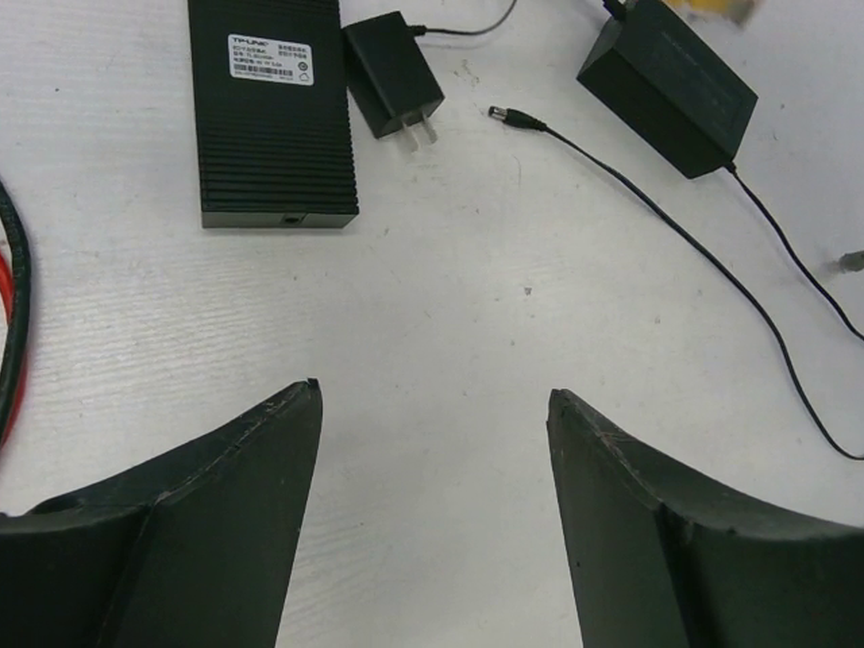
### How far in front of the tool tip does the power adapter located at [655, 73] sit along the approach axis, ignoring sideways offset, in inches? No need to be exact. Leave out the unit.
10

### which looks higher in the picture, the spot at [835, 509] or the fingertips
The fingertips.

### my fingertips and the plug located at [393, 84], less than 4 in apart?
No.

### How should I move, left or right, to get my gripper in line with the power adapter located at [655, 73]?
right

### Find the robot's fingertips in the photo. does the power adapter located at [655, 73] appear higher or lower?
Higher.

